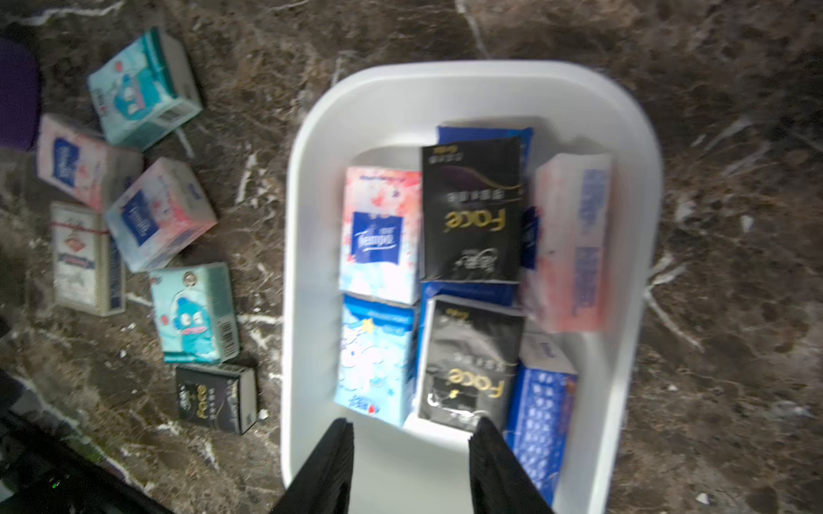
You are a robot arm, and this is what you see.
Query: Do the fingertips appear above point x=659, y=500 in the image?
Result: Yes.
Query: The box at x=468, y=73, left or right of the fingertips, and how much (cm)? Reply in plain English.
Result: Roughly 2.4 cm to the right.
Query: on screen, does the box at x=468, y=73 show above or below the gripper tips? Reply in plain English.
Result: In the image, the box at x=468, y=73 is above the gripper tips.
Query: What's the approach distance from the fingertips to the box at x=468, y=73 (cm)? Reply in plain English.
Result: I'd say 7.9 cm.
